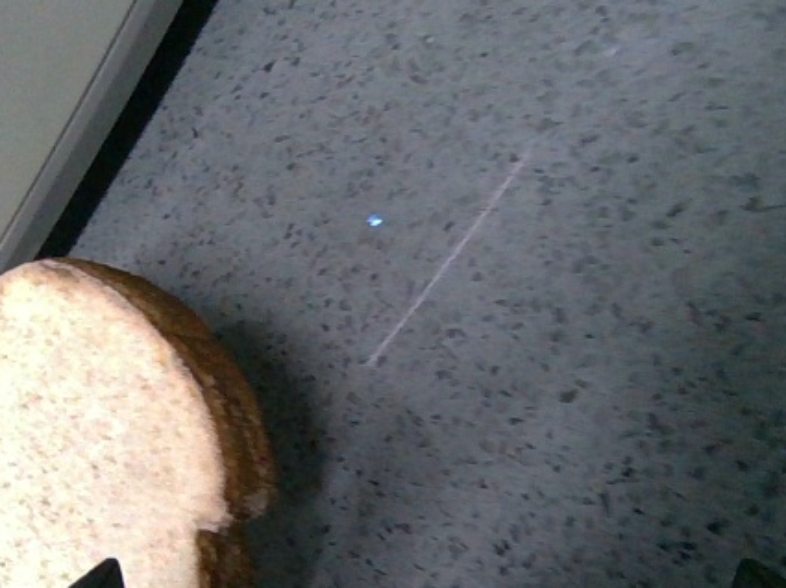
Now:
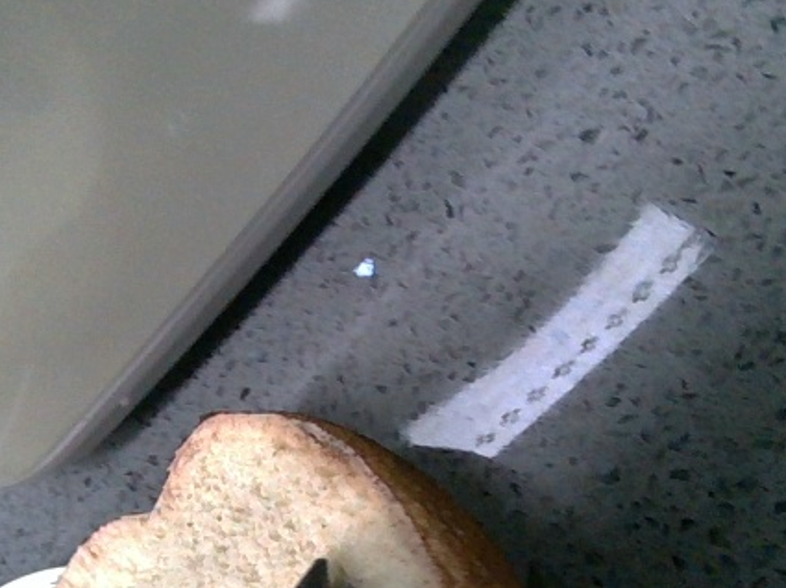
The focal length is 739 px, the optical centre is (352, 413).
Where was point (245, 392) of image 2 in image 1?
hidden
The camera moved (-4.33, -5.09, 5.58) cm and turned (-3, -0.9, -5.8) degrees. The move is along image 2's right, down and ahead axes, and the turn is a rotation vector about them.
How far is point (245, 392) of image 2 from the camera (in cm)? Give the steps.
In image 1: hidden, so can't triangulate
Depth ~ 16.1 cm
